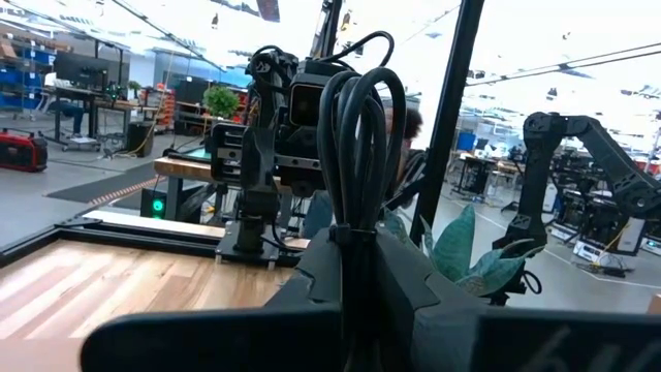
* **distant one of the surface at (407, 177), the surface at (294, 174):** the surface at (407, 177)
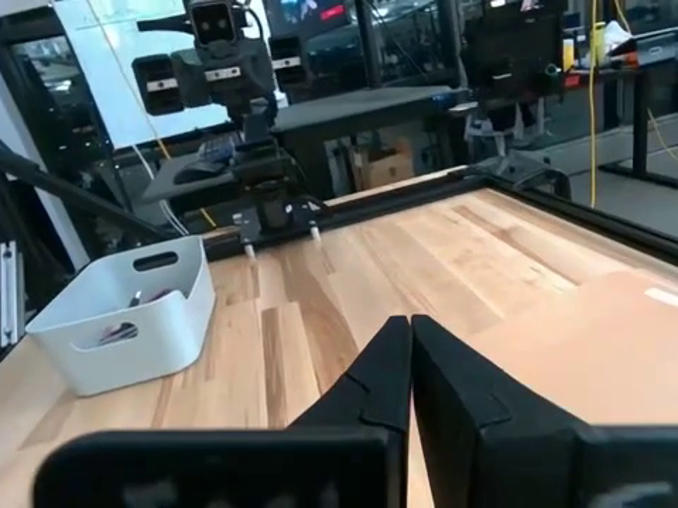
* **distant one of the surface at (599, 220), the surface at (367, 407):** the surface at (599, 220)
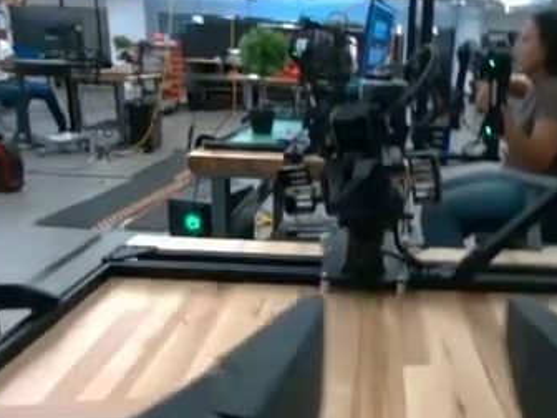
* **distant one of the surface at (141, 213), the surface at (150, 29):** the surface at (150, 29)
